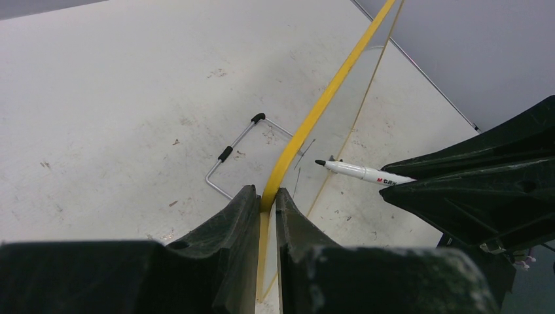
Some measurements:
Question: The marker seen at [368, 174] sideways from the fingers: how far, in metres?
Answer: 0.071 metres right or so.

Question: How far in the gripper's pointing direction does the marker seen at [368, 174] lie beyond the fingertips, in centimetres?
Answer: I'd say 3.9 centimetres.

